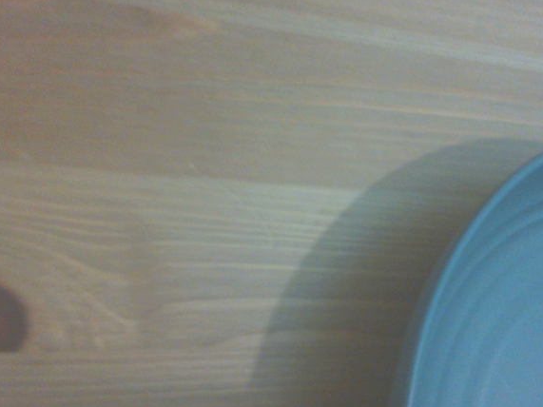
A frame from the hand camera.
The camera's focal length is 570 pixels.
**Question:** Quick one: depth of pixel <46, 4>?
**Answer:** About 15.9 cm

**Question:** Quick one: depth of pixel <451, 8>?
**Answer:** About 20.0 cm

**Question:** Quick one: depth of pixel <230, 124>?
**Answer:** About 16.8 cm

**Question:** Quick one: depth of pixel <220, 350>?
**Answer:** About 15.8 cm

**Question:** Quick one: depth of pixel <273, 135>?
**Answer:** About 17.1 cm

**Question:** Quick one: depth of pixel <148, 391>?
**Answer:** About 15.1 cm

